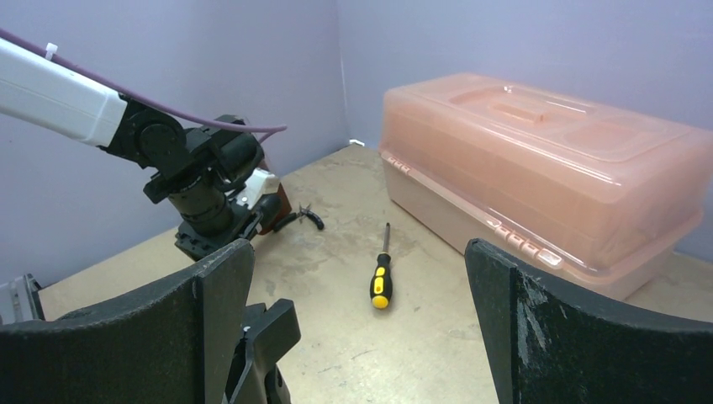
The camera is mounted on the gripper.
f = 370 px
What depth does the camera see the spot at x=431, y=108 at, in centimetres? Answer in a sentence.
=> From the viewpoint of this photo, the spot at x=431, y=108 is 51.2 cm away.
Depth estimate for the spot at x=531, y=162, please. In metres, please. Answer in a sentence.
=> Relative to the camera, the spot at x=531, y=162 sits at a depth of 0.386 m.
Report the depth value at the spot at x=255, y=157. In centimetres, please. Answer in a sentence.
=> Measured from the camera, the spot at x=255, y=157 is 45.0 cm away.
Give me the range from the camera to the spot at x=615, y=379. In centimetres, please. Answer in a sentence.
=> The spot at x=615, y=379 sits 6.3 cm from the camera.
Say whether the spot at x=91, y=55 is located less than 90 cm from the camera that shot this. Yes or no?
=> yes
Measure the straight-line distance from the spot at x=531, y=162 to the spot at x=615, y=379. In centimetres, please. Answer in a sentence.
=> A string stretched from the spot at x=531, y=162 to the spot at x=615, y=379 would measure 35.9 cm.
